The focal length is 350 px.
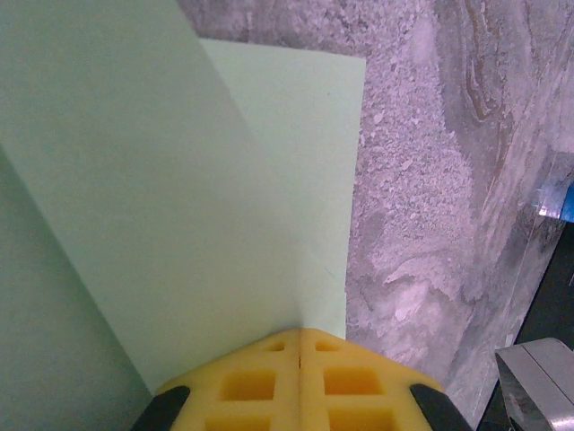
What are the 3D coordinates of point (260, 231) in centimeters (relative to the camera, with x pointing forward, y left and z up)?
(7.4, 0.6, -0.3)

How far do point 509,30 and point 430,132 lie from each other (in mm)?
64

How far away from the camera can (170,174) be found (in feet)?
0.189

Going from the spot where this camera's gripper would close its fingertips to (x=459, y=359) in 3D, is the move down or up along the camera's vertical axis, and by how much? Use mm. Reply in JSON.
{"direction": "down", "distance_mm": 52}

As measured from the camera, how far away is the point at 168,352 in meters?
0.066

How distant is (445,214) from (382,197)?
4.9 centimetres

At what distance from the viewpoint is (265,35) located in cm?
6.4

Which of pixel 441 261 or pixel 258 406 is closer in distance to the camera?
pixel 258 406

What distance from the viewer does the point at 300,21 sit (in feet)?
0.222

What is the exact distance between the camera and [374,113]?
0.091m

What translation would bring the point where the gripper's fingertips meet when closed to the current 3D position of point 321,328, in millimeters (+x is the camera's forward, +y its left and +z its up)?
(6, -7, 3)

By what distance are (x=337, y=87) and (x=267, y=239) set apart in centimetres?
3.7

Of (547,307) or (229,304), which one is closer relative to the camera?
(229,304)

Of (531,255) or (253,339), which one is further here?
(531,255)

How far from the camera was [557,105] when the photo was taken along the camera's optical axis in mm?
210

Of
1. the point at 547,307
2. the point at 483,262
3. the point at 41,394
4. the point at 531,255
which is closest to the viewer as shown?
the point at 41,394

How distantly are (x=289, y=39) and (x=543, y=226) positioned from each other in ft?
0.968

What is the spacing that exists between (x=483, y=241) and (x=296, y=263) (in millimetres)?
140

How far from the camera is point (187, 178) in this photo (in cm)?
6.0

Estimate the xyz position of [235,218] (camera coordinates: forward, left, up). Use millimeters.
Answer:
(68, 11, -1)

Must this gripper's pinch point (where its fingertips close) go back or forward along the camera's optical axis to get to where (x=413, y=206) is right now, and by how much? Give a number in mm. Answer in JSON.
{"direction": "forward", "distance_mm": 27}

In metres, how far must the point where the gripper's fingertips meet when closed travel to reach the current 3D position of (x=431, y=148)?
0.078

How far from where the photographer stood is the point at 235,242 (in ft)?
0.229

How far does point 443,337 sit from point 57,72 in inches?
7.47

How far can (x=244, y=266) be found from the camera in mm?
73

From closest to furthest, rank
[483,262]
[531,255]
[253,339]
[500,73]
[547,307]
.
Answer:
[253,339] → [500,73] → [483,262] → [531,255] → [547,307]

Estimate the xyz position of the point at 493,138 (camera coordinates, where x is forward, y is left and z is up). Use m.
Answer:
(0.154, -0.089, 0.034)
